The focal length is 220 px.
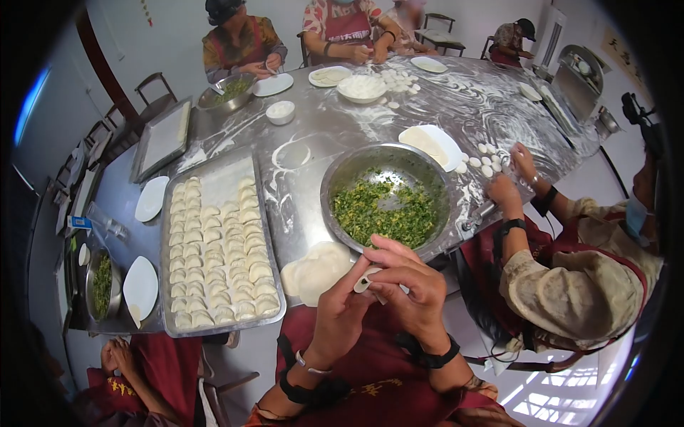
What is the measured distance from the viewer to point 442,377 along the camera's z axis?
0.748 feet

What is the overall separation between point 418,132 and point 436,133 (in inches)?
2.42

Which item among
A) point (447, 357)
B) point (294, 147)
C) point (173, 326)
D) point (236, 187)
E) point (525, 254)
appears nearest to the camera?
point (447, 357)

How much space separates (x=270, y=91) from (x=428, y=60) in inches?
33.04

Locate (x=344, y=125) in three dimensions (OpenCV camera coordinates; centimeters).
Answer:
(1.7, -27.2, 66.8)

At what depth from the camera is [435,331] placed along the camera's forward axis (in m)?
0.220

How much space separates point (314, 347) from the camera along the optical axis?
0.750 feet

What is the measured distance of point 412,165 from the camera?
51.3 centimetres

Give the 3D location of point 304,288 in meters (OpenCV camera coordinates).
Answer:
(-0.071, 0.161, 0.422)

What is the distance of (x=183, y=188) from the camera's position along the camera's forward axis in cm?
55.5

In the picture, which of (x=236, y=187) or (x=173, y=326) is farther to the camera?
(x=236, y=187)

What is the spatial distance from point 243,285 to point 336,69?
3.105 feet

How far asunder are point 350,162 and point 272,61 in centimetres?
73.5

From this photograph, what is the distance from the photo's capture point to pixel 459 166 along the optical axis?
1.829ft

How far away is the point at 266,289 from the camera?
1.365 feet

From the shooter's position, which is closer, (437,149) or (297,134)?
(437,149)

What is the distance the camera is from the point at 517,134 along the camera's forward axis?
660mm

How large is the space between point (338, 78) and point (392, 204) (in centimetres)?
63.2

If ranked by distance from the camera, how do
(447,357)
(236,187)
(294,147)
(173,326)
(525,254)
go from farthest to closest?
1. (294,147)
2. (236,187)
3. (173,326)
4. (525,254)
5. (447,357)

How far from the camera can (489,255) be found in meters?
0.503

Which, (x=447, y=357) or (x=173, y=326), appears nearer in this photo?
(x=447, y=357)

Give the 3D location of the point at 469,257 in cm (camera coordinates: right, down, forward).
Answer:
(37.1, 13.5, 53.3)

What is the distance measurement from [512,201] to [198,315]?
0.753 metres
